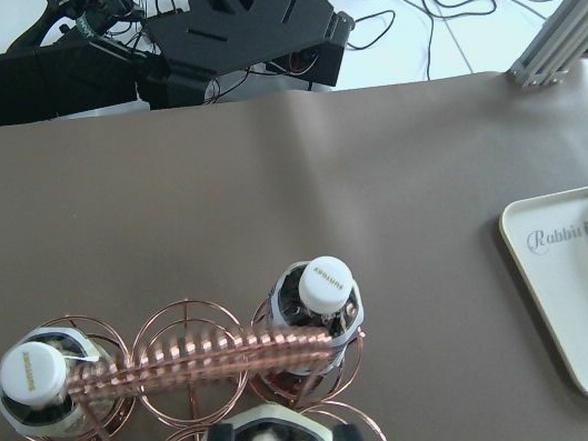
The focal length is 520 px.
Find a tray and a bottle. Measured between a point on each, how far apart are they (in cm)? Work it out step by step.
Tray: pixel (551, 232), depth ≈ 58.5 cm
Bottle: pixel (317, 293), depth ≈ 30.9 cm
Gap across the image ≈ 30.3 cm
Depth gap = 58.5 - 30.9 = 27.6 cm
Total distance = √(gap across the image² + depth gap²) = √(30.3² + 27.6²) = 41.0 cm
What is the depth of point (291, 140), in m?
0.615
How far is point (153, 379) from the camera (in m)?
0.185
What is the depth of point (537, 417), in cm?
48.5
